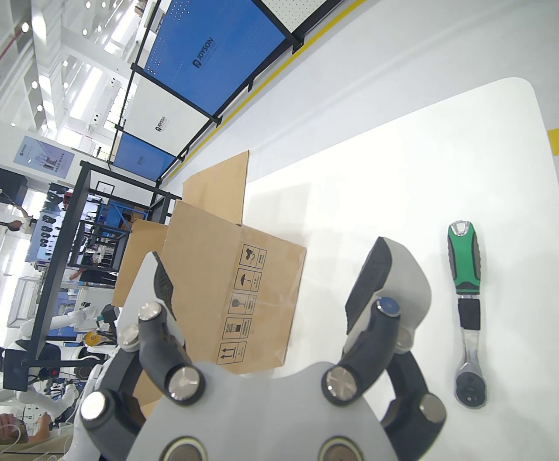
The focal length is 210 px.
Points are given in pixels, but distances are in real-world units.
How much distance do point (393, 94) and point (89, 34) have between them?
450.2cm

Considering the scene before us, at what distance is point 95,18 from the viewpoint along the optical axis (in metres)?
2.729

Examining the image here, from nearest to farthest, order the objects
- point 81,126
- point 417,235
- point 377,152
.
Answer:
point 417,235 → point 377,152 → point 81,126

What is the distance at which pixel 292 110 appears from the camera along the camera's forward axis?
177.8cm

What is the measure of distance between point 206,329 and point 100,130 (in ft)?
17.021

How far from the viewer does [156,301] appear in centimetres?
8.8

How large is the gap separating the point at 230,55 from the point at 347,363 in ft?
9.287

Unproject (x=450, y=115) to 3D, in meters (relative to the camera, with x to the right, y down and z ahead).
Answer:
(0.257, -0.169, 0.288)

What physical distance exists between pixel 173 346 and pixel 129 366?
0.073ft

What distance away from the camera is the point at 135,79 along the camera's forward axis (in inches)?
100.81

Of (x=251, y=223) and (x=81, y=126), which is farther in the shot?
(x=81, y=126)

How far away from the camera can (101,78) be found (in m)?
3.276

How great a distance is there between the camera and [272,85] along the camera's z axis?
2165mm

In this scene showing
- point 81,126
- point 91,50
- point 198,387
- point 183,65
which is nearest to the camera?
point 198,387

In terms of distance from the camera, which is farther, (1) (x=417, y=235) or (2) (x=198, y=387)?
(1) (x=417, y=235)

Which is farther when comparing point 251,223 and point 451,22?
point 451,22

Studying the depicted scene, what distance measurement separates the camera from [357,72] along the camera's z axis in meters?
1.339

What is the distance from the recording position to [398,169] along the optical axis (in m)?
0.331

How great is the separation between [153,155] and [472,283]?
456.1 centimetres

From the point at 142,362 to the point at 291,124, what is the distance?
1913 millimetres

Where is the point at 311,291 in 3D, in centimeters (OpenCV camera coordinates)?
(6.9, 11.6, 40.4)

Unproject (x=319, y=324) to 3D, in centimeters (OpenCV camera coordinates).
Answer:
(8.0, 16.4, 37.5)

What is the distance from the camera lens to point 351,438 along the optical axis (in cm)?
4.9
